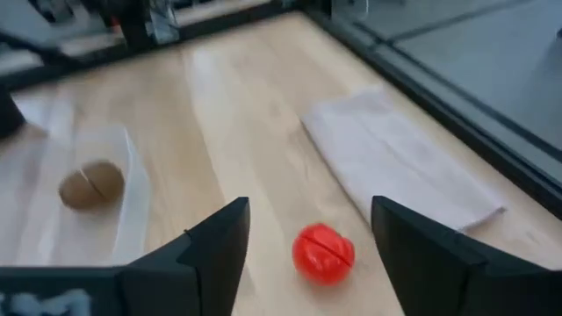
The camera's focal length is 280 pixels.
If detections are sorted by top-left-origin y in ascending order, which comes first, the small red tomato at <322, 249> or the brown kiwi? Format: JSON
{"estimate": "the brown kiwi"}
With the photo rotated by one half turn, is the small red tomato at <322, 249> to the left or right of the brown kiwi? Format: JSON
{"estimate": "left"}
Suppose an object were set at the exact midpoint of the brown kiwi and the small red tomato at <322, 249>. Would it show up left of the brown kiwi in the image? Format: JSON
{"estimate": "no"}
If you spun the picture half a turn, which of the small red tomato at <322, 249> or the brown kiwi would sit higher in the frame? Format: JSON
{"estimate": "the small red tomato"}
